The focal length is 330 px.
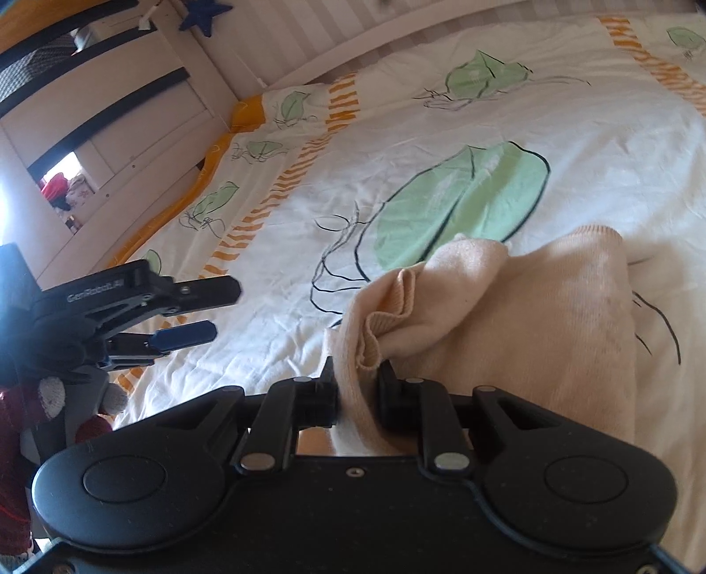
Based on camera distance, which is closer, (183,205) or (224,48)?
(183,205)

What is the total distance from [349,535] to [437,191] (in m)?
0.402

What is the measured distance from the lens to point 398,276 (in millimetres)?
141

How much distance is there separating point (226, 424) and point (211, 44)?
148.2cm

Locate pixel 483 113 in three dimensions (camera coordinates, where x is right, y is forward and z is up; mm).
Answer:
(225, 494, 312)

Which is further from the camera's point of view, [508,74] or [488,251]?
[508,74]

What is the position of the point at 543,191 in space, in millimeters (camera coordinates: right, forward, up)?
(180, 272, 94)

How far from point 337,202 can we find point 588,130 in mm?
389

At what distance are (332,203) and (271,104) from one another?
2.491ft

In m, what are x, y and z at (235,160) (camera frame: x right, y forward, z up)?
(-0.351, 0.856, 0.370)

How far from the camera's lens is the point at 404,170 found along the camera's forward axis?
0.475 meters

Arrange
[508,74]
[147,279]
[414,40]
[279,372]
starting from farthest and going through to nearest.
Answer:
[414,40], [508,74], [279,372], [147,279]

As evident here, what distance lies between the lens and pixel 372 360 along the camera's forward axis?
0.117 metres

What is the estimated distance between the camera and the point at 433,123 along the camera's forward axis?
1.836 feet

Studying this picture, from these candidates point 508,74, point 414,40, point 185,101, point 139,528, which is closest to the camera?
point 139,528

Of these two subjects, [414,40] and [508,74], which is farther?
[414,40]

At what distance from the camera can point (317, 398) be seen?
0.098 metres

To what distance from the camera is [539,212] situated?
0.839ft

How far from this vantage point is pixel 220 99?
1.092m

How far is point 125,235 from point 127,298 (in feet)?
2.996

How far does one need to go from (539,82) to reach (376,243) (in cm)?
49.8

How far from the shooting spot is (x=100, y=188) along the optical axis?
29.48 inches

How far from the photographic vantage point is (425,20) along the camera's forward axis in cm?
71.8
